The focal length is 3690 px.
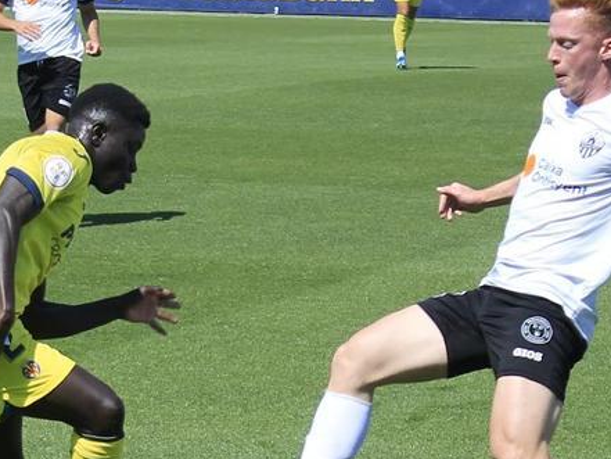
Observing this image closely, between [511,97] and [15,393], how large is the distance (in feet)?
109

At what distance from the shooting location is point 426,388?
55.6 ft

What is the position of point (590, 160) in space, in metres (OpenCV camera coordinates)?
(0.89, -0.22, 11.52)

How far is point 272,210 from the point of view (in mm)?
27070

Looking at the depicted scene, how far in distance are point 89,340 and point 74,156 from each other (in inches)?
311

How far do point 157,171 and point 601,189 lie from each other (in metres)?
19.8

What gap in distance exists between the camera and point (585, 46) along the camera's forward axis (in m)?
11.4

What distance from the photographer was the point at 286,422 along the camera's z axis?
1565 centimetres

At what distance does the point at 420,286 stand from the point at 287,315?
6.13 feet

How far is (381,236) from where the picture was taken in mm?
24966

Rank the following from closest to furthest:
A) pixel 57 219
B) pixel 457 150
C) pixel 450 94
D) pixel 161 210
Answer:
pixel 57 219 < pixel 161 210 < pixel 457 150 < pixel 450 94

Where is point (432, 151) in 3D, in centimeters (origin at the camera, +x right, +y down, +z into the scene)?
(117, -71, 3388)

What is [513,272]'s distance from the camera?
11.7m

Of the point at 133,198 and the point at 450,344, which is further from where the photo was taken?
the point at 133,198

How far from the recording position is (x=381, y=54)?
189 ft

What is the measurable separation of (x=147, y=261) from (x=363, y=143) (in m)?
11.8

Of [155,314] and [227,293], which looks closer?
[155,314]

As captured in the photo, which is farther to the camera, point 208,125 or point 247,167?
point 208,125

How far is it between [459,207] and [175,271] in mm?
9855

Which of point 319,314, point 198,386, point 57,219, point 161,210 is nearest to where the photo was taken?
point 57,219

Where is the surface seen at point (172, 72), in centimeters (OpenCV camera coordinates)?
(-178, -210, 4955)

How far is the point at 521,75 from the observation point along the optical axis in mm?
49973

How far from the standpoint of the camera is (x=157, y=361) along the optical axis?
17813 mm
